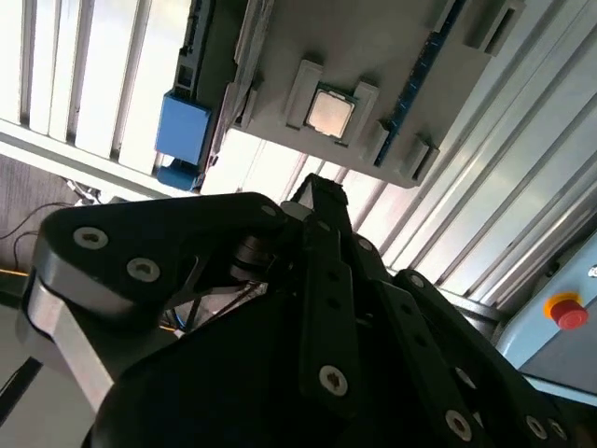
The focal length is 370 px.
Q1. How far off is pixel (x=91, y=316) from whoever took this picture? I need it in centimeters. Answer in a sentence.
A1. In camera coordinates, pixel (x=91, y=316) has a depth of 6.9 cm.

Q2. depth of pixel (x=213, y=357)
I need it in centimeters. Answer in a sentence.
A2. Pixel (x=213, y=357) appears at a camera distance of 6.7 cm.

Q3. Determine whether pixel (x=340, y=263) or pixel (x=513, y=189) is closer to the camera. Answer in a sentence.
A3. Comparing pixel (x=340, y=263) with pixel (x=513, y=189), the nearer to the camera is pixel (x=340, y=263).

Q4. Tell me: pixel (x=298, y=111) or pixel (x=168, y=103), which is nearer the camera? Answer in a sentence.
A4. Of pixel (x=298, y=111) and pixel (x=168, y=103), the lower depth value goes to pixel (x=168, y=103).

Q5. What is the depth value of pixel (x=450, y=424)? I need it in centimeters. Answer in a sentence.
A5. The depth of pixel (x=450, y=424) is 6.6 cm.

